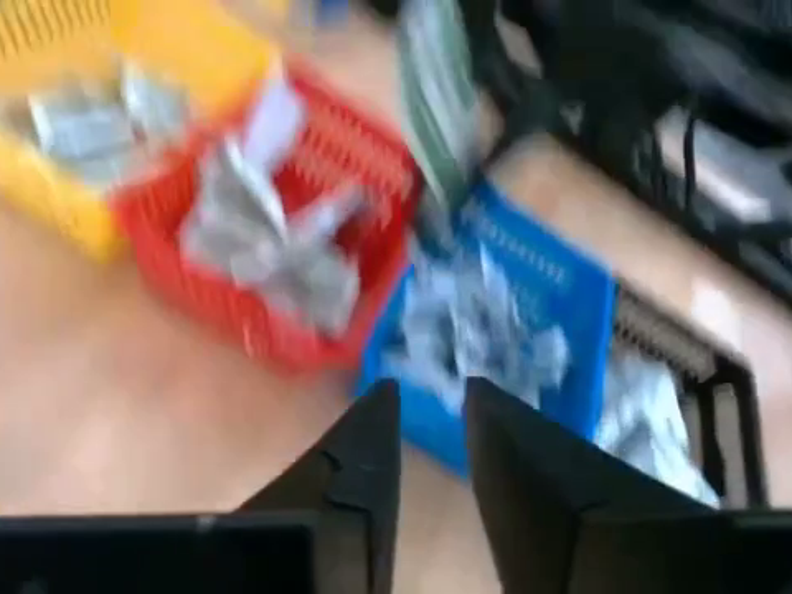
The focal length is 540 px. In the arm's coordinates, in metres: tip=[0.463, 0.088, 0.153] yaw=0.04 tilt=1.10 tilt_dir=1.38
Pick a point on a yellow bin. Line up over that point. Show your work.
Yellow bin: at (12, 83)
Going straight down, the gripper lands at: (257, 567)
Offset right in the image ≈ -0.163 m
Offset up in the image ≈ 0.196 m
Image right, in the arm's axes = (cos(yaw), sin(yaw)) = (cos(0.04), sin(0.04)) = (0.999, 0.040)
Image up, in the arm's axes = (-sin(yaw), cos(yaw)) = (-0.040, 0.999)
Move = offset right × image right + offset up × image up = -0.163 × (0.999, 0.040) + 0.196 × (-0.040, 0.999) = (-0.171, 0.189) m
Goal = tip + move = (0.463, 0.088) + (-0.171, 0.189) = (0.292, 0.277) m
Length of the move = √((-0.171)² + 0.189²) = 0.255 m
Lined up to begin with (within 0.02 m)? 0.255 ≥ 0.02, so no
